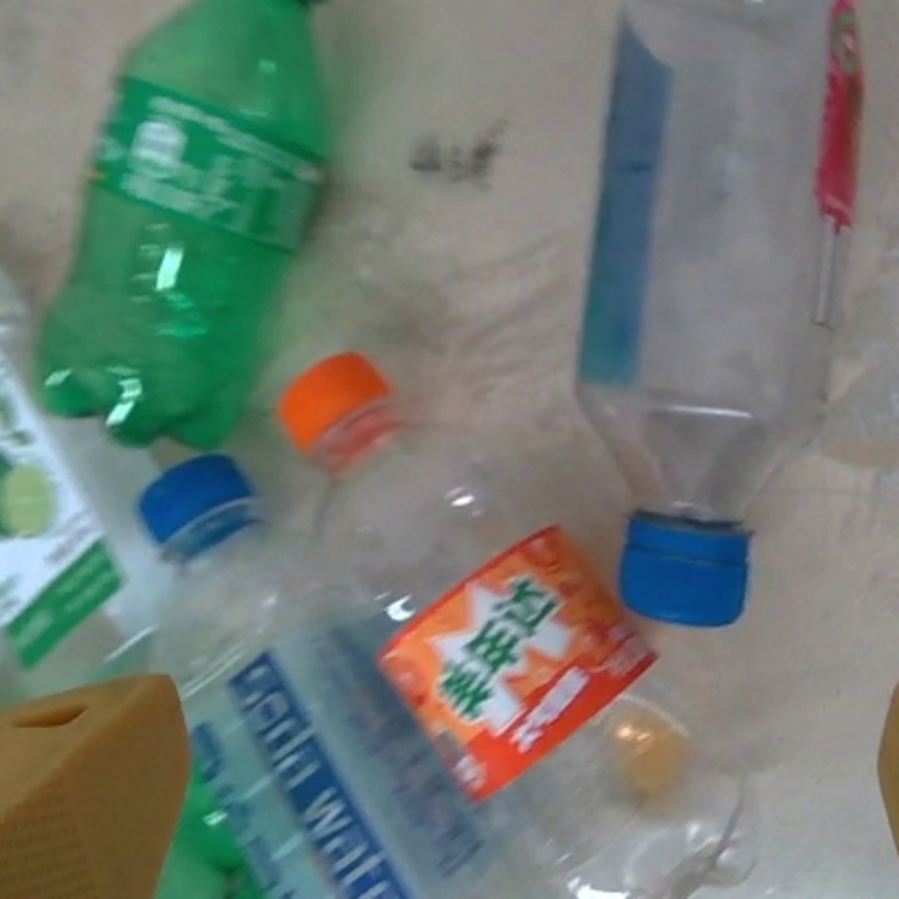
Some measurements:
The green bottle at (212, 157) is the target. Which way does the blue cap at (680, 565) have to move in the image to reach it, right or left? left
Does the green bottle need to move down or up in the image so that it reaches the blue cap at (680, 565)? down
